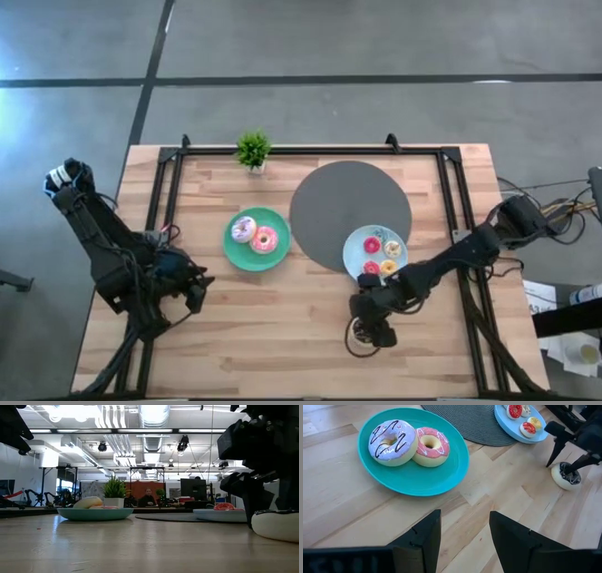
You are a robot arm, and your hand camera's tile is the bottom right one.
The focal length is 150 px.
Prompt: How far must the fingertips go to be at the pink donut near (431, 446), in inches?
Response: 8.8 in.

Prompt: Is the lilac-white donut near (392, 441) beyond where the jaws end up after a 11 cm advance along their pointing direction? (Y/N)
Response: Y.

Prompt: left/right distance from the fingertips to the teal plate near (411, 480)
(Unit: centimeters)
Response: Left 8.7 cm.

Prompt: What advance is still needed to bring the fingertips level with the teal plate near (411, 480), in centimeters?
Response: 16.3 cm.

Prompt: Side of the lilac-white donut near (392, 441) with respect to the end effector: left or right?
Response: Left.

